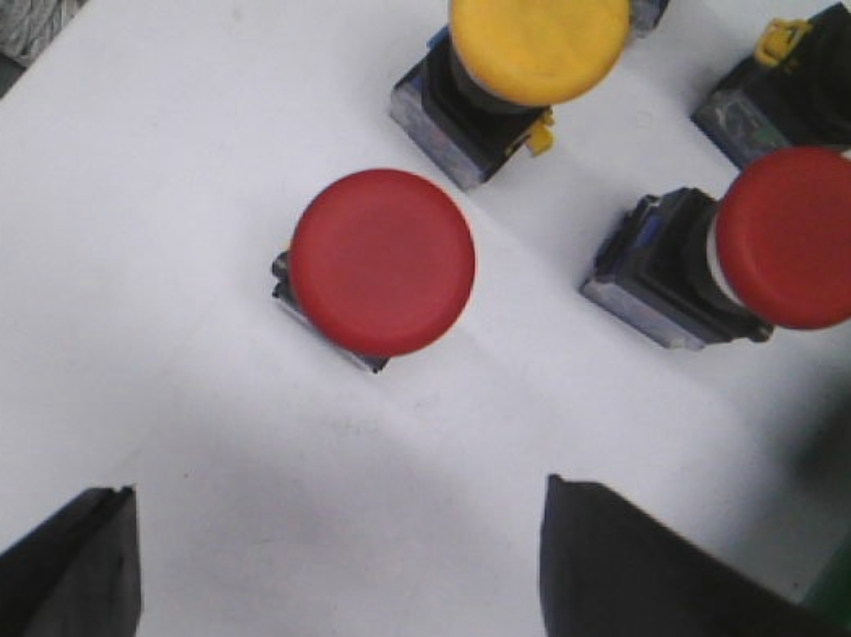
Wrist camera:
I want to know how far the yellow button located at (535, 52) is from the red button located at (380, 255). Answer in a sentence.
The Euclidean distance from the yellow button located at (535, 52) to the red button located at (380, 255) measures 5.3 cm.

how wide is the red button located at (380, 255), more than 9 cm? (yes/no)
no

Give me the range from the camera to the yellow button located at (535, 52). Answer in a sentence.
The yellow button located at (535, 52) lies at roughly 16.4 cm from the camera.

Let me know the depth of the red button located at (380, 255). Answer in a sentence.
The distance from the camera to the red button located at (380, 255) comes out to 15.9 cm.

